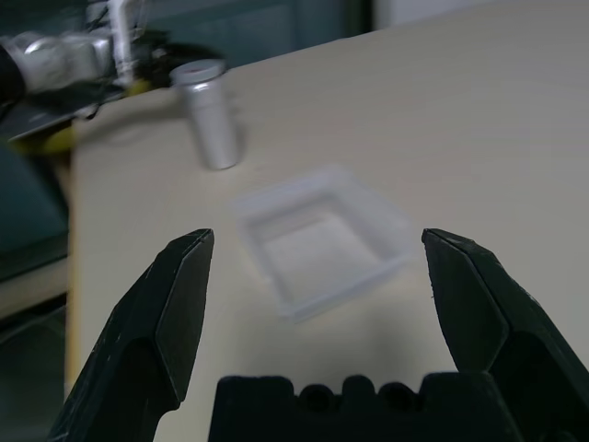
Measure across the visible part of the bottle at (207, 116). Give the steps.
Actual size: about 11.8 cm
Edge pixels: (196, 61), (218, 170)
Apparent size = sqrt((218 - 196)^2 + (170 - 61)^2) = 111 px
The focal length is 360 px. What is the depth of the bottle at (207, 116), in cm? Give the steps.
Depth = focal length * actual size / apparent size = 360 * 11.8 / 111 = 38.3 cm
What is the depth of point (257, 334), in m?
0.228
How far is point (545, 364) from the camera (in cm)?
7.0
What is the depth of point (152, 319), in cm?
7.9
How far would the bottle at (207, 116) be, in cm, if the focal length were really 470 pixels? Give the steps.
Depth = focal length * actual size / apparent size = 470 * 11.8 / 111 = 50.0 cm
